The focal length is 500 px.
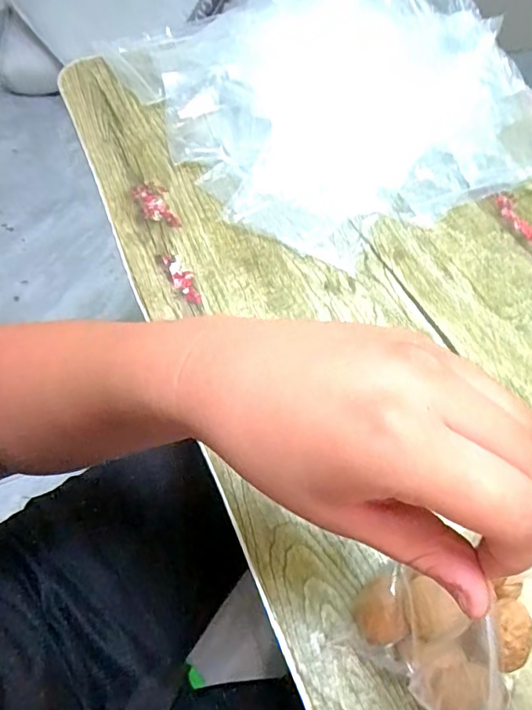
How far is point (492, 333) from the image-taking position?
17.10 inches

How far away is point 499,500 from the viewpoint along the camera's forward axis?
5.15 inches

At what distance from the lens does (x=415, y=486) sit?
135 mm

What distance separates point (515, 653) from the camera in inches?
9.87

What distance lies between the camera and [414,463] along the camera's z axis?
0.134 meters

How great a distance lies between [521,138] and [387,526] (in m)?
0.574

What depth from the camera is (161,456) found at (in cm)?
51.4

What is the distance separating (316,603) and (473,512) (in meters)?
0.225

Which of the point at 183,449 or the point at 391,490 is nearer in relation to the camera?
the point at 391,490

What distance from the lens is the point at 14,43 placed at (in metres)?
1.770

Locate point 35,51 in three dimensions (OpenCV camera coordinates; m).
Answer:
(-0.783, -1.032, 1.751)

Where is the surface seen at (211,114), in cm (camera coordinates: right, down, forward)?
(-6.3, -27.7, 58.4)

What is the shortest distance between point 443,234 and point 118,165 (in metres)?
0.354

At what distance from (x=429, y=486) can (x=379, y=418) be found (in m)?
0.023

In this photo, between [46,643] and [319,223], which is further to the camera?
[319,223]

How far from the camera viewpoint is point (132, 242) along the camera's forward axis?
0.493 metres

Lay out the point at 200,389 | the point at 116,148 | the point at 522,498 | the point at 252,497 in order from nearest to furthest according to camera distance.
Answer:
the point at 522,498 < the point at 200,389 < the point at 252,497 < the point at 116,148

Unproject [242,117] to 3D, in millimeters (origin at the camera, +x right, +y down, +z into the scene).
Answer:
(-27, -275, 583)

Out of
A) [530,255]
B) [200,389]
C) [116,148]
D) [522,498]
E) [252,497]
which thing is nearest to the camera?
[522,498]

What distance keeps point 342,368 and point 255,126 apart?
498 mm

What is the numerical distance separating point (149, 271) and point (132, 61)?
34.5 centimetres

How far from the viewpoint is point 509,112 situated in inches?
22.56

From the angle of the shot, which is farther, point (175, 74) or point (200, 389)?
point (175, 74)
